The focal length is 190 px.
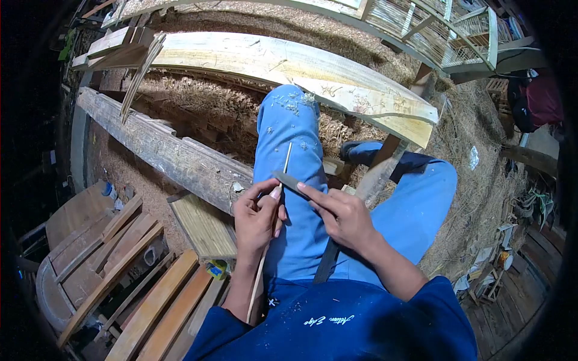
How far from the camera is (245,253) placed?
279 millimetres

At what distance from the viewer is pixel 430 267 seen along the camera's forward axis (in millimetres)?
1094

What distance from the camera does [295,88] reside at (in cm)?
32.4

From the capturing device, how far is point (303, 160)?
1.055 feet

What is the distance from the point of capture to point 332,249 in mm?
341

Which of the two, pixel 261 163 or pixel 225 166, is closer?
pixel 261 163

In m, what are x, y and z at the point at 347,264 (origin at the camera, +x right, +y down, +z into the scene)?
(0.122, 0.173, 0.353)

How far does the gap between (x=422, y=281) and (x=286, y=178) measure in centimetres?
34.9

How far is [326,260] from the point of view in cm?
32.9

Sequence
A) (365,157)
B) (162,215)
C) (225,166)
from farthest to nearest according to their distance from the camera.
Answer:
(162,215) → (365,157) → (225,166)

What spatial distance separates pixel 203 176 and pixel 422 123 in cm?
60.0

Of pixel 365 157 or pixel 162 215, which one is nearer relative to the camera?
pixel 365 157

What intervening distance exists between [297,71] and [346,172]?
1.975 ft

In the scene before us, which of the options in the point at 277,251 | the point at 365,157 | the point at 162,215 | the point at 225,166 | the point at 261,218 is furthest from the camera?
the point at 162,215

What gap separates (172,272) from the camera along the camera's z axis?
1021 millimetres

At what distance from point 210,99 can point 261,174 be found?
673mm

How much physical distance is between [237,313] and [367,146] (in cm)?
79.2

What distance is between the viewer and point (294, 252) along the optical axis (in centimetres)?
32.7

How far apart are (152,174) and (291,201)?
140.8cm

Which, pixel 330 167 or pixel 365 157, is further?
pixel 330 167

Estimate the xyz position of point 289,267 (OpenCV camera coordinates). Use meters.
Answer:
(0.000, 0.167, 0.339)

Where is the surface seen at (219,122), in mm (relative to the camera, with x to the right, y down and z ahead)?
(-348, -298, 832)

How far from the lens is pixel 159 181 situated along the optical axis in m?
1.183
